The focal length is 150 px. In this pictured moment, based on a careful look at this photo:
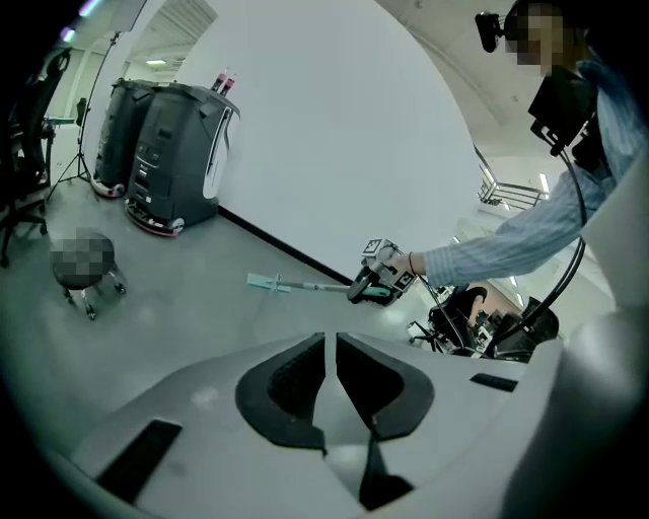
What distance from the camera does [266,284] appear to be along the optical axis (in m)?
1.167

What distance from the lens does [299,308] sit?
1.174 meters

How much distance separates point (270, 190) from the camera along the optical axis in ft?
4.563

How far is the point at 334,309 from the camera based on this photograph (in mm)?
1402

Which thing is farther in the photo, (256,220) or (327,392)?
(256,220)

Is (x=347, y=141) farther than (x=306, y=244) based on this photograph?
No

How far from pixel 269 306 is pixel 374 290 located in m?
0.875

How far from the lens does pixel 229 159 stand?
121.5cm

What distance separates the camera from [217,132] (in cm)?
80.9

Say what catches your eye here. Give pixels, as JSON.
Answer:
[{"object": "black machine", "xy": [174, 153]}]

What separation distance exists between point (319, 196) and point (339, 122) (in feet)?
2.336

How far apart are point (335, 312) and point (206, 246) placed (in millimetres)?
1257

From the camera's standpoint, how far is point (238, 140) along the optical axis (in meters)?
1.129

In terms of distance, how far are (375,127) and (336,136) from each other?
379 millimetres

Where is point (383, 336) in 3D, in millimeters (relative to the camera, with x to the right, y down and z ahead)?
(607, 811, 1470)

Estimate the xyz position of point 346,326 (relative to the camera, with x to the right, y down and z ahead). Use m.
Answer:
(0.178, 0.601, 1.293)

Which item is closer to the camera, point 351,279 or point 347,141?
point 347,141

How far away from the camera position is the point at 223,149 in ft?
3.329
